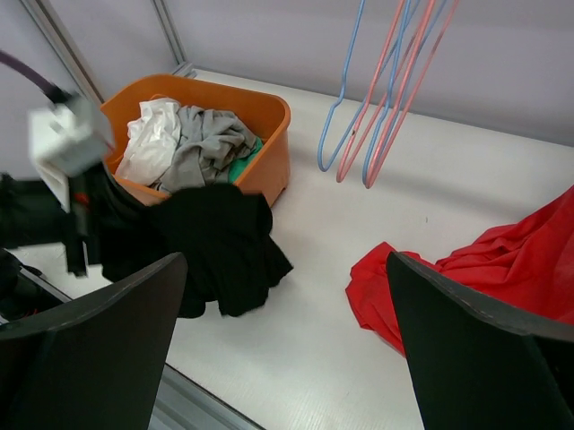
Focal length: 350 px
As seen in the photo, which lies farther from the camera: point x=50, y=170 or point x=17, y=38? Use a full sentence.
Looking at point x=50, y=170 and point x=17, y=38, the one further back is point x=17, y=38.
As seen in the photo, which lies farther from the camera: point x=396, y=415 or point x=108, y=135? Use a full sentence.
Looking at point x=396, y=415 and point x=108, y=135, the one further back is point x=396, y=415.
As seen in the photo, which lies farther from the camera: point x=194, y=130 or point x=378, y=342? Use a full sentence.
Looking at point x=194, y=130 and point x=378, y=342, the one further back is point x=194, y=130.
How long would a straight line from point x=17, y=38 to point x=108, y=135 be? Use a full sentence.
The 3D distance between point x=17, y=38 and point x=108, y=135 comes to 702 millimeters.
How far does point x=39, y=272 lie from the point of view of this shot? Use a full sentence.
Seen from the camera, point x=39, y=272 lies at a depth of 656 millimeters.
